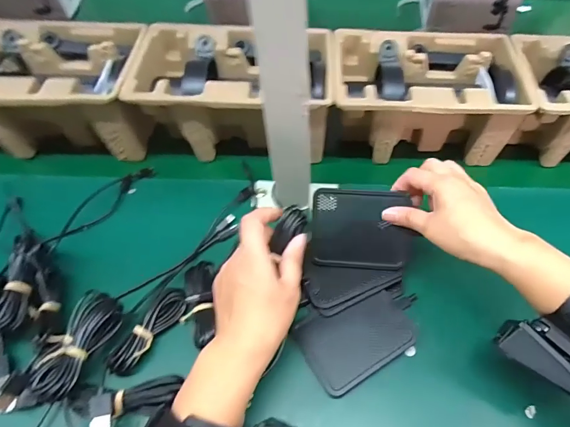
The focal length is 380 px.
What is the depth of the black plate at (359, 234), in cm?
39.1
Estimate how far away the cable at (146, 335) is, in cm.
36.2
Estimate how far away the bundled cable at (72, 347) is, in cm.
34.3
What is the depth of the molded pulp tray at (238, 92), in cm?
48.3
